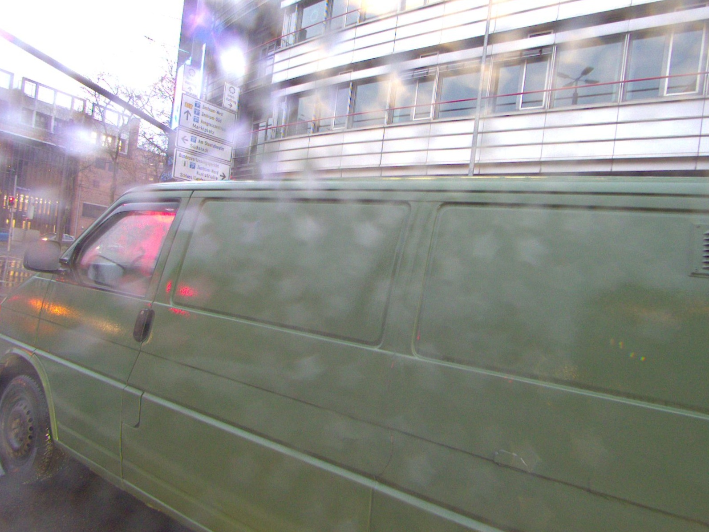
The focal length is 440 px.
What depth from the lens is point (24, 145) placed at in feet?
178

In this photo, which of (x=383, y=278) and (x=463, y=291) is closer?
(x=463, y=291)

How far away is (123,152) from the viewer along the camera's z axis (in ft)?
48.6

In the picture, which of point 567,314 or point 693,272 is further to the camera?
point 567,314

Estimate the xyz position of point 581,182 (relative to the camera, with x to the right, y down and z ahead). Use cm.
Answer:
(71, -25, 138)

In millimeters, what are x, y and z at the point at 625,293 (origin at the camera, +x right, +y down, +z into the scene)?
(704, 68, 1140)

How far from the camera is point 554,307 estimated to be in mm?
1179

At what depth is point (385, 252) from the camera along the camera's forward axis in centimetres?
163

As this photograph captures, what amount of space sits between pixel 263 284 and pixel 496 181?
36.2 inches

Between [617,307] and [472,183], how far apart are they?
2.07 feet

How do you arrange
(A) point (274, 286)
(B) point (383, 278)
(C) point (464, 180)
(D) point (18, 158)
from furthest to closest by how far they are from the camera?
(D) point (18, 158)
(A) point (274, 286)
(C) point (464, 180)
(B) point (383, 278)

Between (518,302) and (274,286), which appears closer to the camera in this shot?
(518,302)

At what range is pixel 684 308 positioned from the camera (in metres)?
1.06

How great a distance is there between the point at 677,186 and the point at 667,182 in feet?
0.11

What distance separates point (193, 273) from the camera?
6.69ft

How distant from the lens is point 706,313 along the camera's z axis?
1.05m

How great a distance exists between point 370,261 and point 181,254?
3.26ft

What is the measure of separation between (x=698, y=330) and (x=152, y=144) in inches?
653

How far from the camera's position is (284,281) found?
1771mm

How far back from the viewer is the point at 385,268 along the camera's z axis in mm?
1443

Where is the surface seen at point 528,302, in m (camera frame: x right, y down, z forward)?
(0.53, 0.11, 1.33)

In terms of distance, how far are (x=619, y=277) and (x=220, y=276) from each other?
4.98 ft

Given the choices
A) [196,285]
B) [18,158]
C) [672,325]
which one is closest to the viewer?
[672,325]
